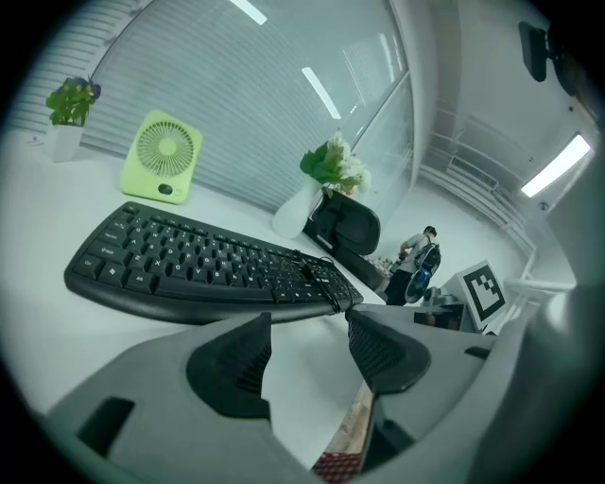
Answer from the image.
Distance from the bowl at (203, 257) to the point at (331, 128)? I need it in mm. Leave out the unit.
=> bowl not visible
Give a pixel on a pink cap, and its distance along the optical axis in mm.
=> can't see any pink cap
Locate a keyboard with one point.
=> (208, 269)
